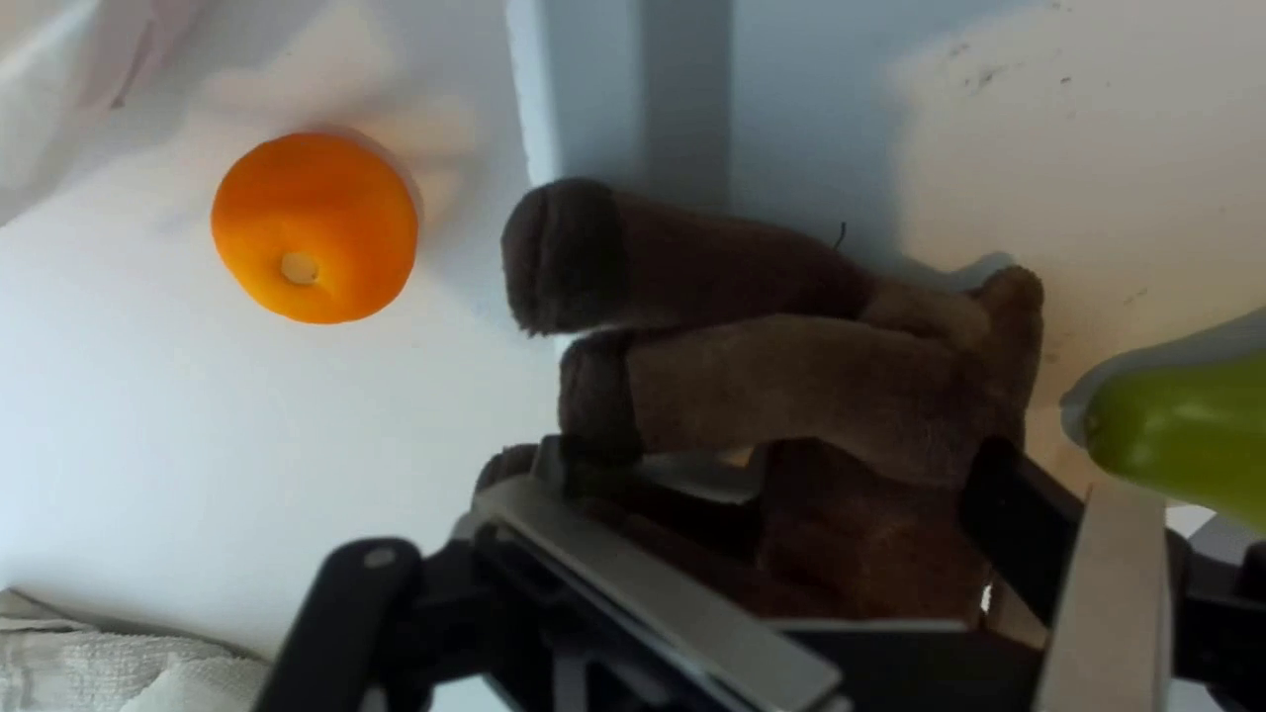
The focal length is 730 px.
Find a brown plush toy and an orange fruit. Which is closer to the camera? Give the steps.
Brown plush toy: at (810, 385), depth ≈ 13.6 cm
Orange fruit: at (314, 232), depth ≈ 27.1 cm
Compare the depths: 13.6 < 27.1
Closer to the camera: brown plush toy
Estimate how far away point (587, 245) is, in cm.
12.4
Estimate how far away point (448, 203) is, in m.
0.309
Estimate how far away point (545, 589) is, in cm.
9.7
